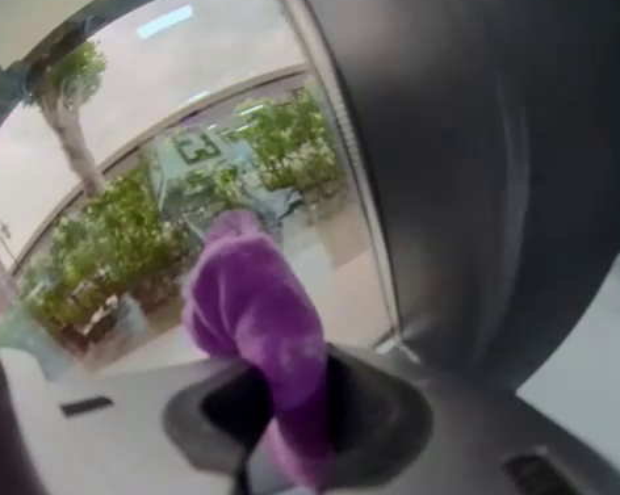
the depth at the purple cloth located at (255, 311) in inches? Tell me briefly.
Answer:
Close to 3.1 inches.
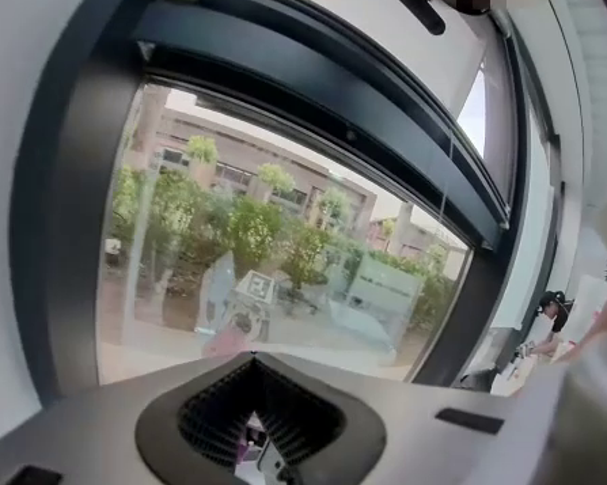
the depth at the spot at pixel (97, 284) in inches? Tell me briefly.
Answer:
Close to 6.7 inches.
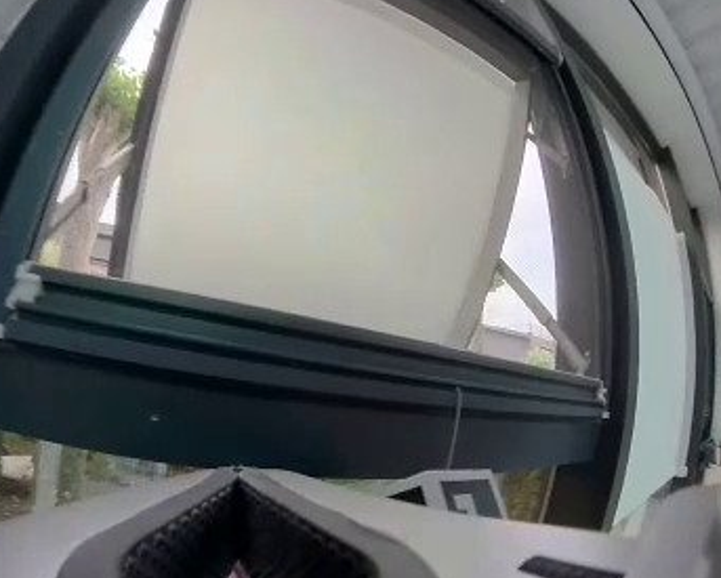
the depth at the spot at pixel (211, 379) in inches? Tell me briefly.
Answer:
Close to 7.0 inches.
